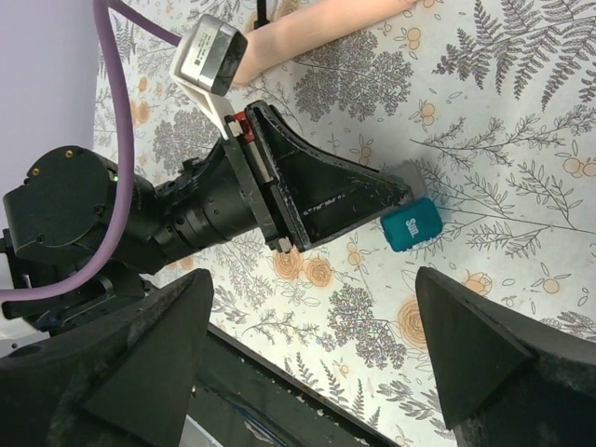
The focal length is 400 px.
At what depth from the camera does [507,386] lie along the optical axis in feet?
0.25

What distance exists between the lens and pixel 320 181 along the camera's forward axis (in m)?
0.27

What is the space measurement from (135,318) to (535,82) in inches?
10.65

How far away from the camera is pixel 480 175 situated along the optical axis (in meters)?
0.28

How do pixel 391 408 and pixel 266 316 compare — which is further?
pixel 266 316

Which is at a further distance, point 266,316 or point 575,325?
point 266,316

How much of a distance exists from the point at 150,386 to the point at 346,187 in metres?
0.20

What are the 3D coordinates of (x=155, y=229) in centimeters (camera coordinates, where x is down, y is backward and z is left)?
(0.4, -27.2, 9.5)

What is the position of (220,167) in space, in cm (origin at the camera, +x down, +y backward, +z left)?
(-3.7, -27.1, 5.1)

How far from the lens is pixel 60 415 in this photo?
6.4cm

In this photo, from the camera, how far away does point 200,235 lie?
280mm

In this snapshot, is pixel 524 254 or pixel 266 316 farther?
pixel 266 316

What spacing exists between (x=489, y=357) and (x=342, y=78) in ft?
1.00

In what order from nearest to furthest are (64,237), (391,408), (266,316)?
1. (64,237)
2. (391,408)
3. (266,316)

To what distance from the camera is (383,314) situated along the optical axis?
1.093ft

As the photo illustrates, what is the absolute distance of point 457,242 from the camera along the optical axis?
11.39 inches

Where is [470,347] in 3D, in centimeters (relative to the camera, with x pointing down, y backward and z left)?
(3.0, -9.6, -4.2)

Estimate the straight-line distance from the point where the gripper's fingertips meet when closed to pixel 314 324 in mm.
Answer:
247

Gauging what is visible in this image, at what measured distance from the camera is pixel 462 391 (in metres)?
0.10

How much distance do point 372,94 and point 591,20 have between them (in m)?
0.15

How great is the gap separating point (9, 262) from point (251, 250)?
21.5 cm

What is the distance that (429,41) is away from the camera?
0.30 meters

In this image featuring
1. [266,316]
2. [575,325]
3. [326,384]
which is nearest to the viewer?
[575,325]

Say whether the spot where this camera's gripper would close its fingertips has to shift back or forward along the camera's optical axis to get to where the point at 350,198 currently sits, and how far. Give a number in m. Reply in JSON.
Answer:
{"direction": "forward", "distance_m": 0.123}

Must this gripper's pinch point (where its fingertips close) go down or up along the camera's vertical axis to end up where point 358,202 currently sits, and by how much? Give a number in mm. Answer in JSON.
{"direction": "up", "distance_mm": 34}

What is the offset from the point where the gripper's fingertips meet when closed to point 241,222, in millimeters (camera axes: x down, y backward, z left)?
(-21, -127, 44)

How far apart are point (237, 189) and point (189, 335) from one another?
0.15m
